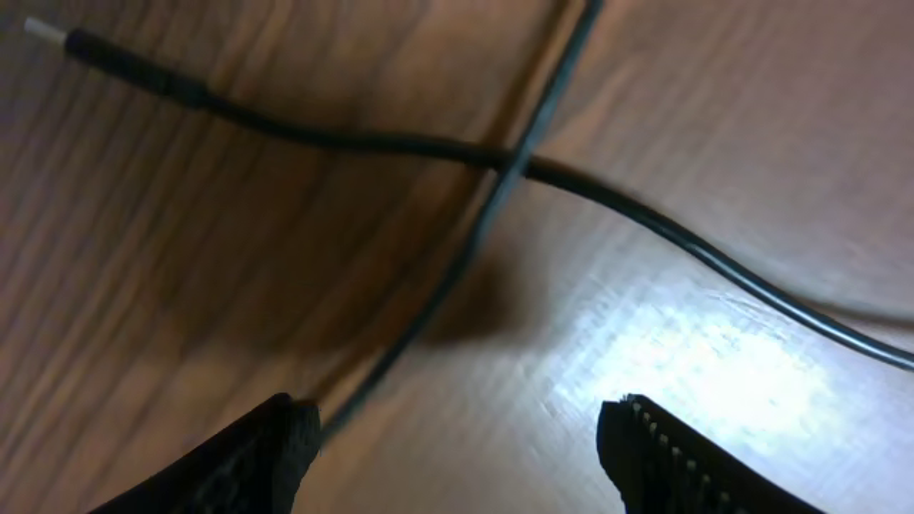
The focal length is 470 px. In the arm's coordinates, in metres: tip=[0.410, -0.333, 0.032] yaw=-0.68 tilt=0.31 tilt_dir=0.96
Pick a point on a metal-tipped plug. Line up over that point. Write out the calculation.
Metal-tipped plug: at (52, 34)
Spot straight below the gripper: (459, 357)
Gap right in the image ≈ -0.103 m
Gap up in the image ≈ 0.085 m
Image right, in the arm's axes = (cos(yaw), sin(yaw)) = (cos(-0.68), sin(-0.68)) = (0.778, -0.629)
Image up, in the arm's axes = (-sin(yaw), cos(yaw)) = (0.629, 0.778)
Move = gap right × image right + gap up × image up = -0.103 × (0.778, -0.629) + 0.085 × (0.629, 0.778) = (-0.027, 0.131) m
New position = tip + move = (0.410, -0.333) + (-0.027, 0.131) = (0.383, -0.202) m
Distance to move = √((-0.027)² + 0.131²) = 0.134 m
Lined up before the move (within 0.02 m)? 0.134 ≥ 0.02, so no
